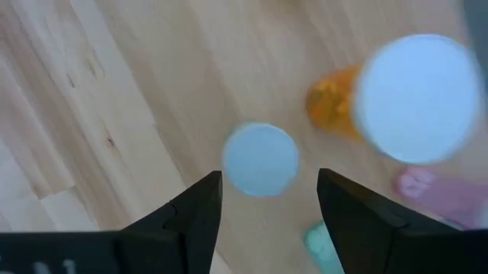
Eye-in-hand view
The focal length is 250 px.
Question: Which would a vertical shutter slit moving right-to-left across the frame expose last, the larger orange bottle at pixel x=415, y=99 or the small white cap at pixel x=261, y=159?
Answer: The small white cap

Question: With image x growing to the right, if the target is the larger orange bottle at pixel x=415, y=99 and the gripper is at the small white cap at pixel x=261, y=159, is the error (target x minus gripper x) positive or negative?
Answer: Positive

Question: Reading the image from its top edge downward, does the small white cap at pixel x=261, y=159 come before the larger orange bottle at pixel x=415, y=99?
Answer: No

